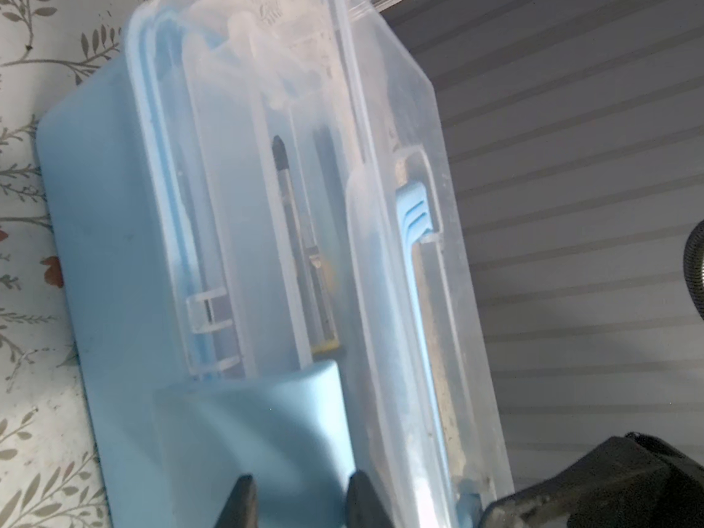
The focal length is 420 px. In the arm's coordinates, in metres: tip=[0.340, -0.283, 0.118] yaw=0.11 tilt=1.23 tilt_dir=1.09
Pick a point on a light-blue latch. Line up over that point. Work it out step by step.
Light-blue latch: pixel (284, 422)
Where the gripper would land: (286, 500)
Offset right in the image ≈ -0.002 m
Offset up in the image ≈ 0.015 m
Image right, in the arm's axes = (cos(yaw), sin(yaw)) = (cos(0.11), sin(0.11)) = (0.994, 0.110)
Image up, in the arm's axes = (-sin(yaw), cos(yaw)) = (-0.110, 0.994)
Move = offset right × image right + offset up × image up = -0.002 × (0.994, 0.110) + 0.015 × (-0.110, 0.994) = (-0.004, 0.015) m
Goal = tip + move = (0.340, -0.283) + (-0.004, 0.015) = (0.336, -0.268) m
Distance to move = √((-0.004)² + 0.015²) = 0.016 m
Lined up before the move (within 0.02 m)? 0.016 < 0.02, so yes
